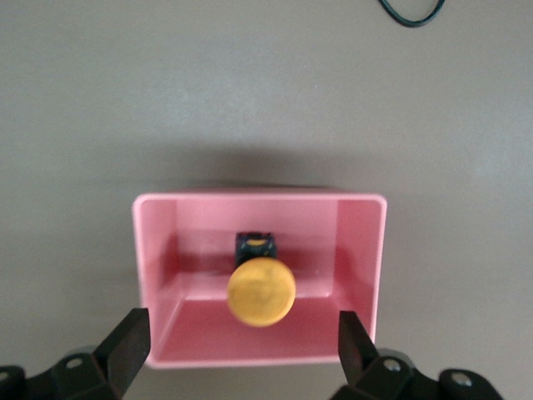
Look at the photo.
Q1. What depth direction, closer to the camera or farther from it, takes the pink plastic tray seen at <328, 232> to the yellow button?
A1. closer

Q2. Is the yellow button located more than 0.023 m to one side of the gripper's pointing line?
A2. no

Q3. Quick check: is the pink plastic tray seen at <328, 232> to the right of the end effector?
A3. yes

Q4. Approaching the pink plastic tray seen at <328, 232>: gripper down or up in the image?
A4. up

